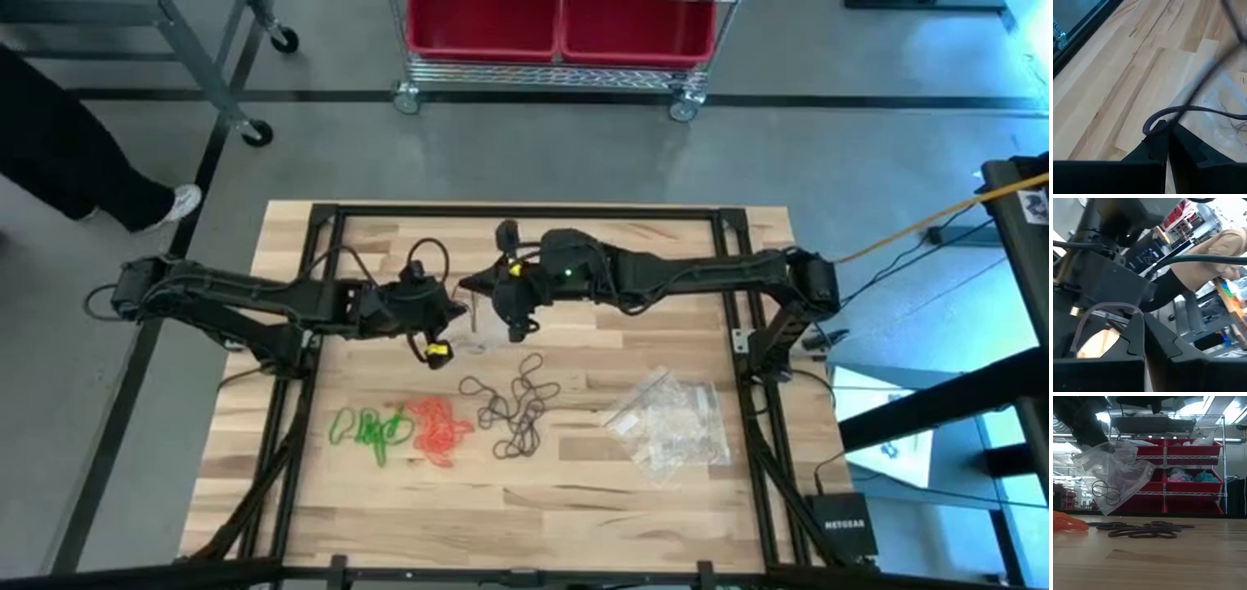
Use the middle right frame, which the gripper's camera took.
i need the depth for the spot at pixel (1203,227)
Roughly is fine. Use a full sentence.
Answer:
From where the picture was taken, the spot at pixel (1203,227) is about 4.1 metres away.
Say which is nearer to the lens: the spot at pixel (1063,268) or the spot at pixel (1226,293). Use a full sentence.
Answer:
When the spot at pixel (1063,268) and the spot at pixel (1226,293) are compared by distance to the camera, the closer is the spot at pixel (1063,268).
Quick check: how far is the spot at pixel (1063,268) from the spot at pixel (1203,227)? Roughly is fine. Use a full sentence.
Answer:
The spot at pixel (1063,268) and the spot at pixel (1203,227) sit about 4.4 metres from each other.
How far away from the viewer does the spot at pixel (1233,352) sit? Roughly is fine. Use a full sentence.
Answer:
Along the camera's viewing axis, the spot at pixel (1233,352) is 2.9 metres out.
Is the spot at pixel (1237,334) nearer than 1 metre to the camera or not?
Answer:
No
